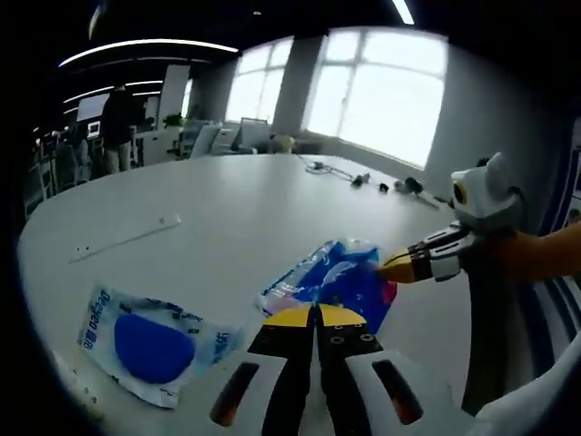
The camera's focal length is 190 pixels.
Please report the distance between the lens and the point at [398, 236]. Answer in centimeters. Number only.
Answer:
49.6
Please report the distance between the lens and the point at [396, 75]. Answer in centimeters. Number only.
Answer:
156.4
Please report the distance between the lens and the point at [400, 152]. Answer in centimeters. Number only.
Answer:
187.3
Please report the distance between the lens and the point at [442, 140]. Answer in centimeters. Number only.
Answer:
147.5
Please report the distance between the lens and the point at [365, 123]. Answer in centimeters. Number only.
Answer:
202.6
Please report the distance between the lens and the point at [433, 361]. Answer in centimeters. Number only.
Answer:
17.2
